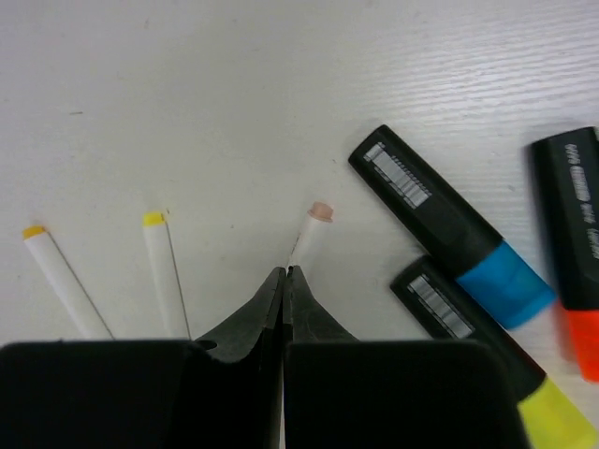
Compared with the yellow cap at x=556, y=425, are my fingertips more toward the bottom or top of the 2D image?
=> top
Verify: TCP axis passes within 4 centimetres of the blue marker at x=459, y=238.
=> no
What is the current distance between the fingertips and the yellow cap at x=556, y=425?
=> about 13.2 centimetres
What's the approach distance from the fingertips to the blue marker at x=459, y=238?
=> about 1.6 centimetres
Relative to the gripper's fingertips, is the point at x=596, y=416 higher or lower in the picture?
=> lower
